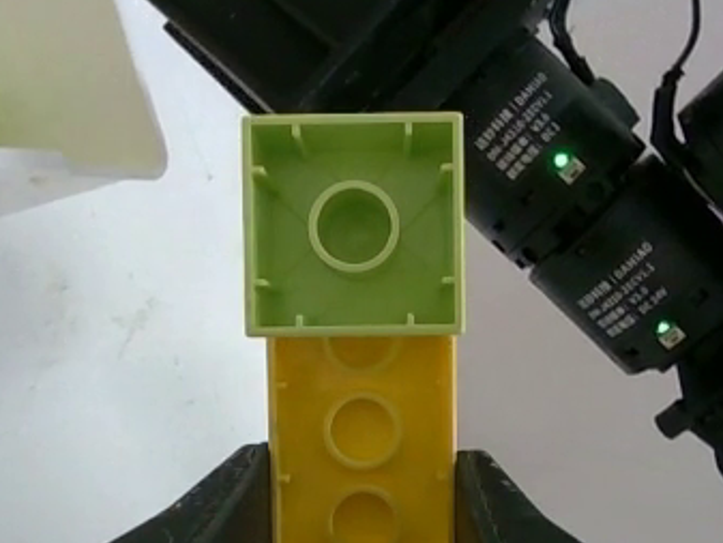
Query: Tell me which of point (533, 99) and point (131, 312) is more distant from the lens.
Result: Point (131, 312).
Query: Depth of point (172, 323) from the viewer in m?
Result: ~0.469m.
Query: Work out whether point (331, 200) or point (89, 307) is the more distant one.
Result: Point (89, 307).
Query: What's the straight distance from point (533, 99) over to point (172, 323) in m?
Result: ~0.279m.
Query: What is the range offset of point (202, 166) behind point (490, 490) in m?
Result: ~0.434m.
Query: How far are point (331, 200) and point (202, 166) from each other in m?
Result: ~0.434m.
